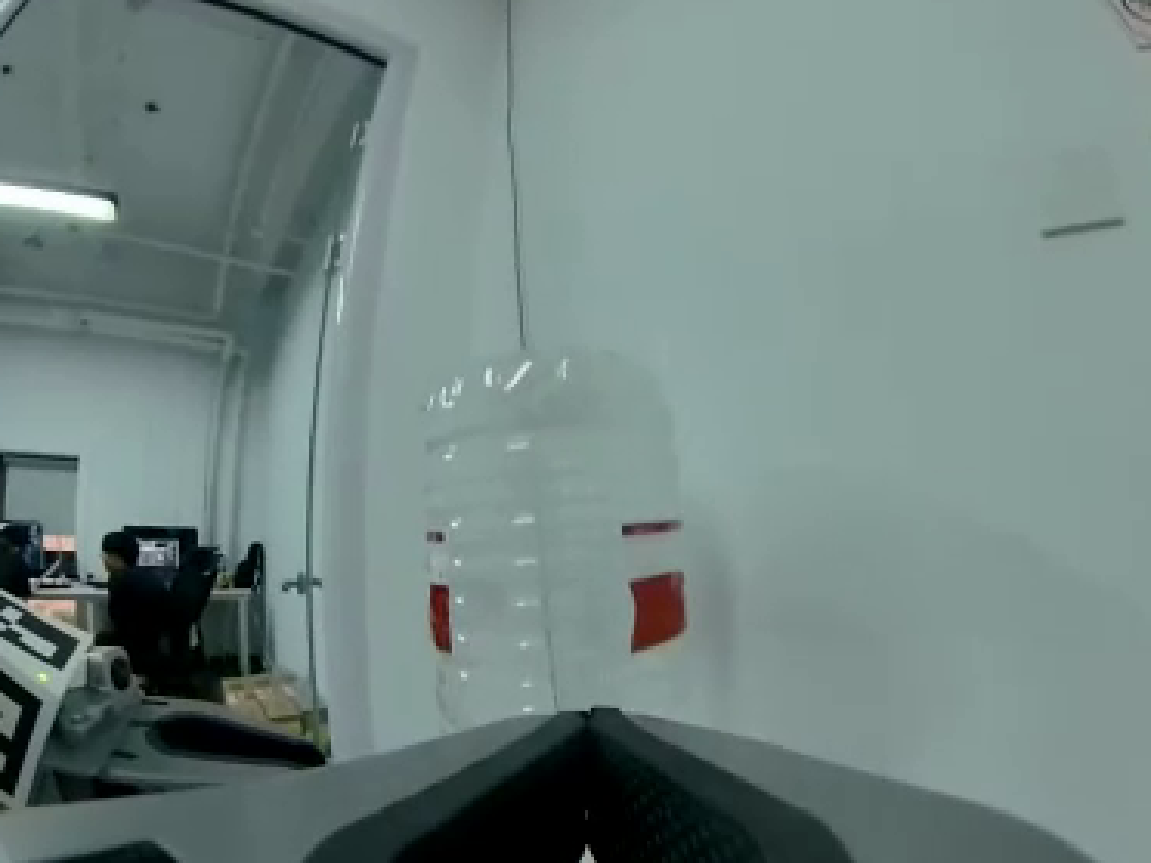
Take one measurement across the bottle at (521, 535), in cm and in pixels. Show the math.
Real span ~ 20.7 cm
Endpoints: (429, 546), (678, 519)
Span in pixels = sqrt((678 - 429)**2 + (546 - 519)**2) = 250 px
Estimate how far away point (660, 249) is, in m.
0.621
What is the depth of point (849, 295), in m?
0.440
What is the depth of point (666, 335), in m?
0.611
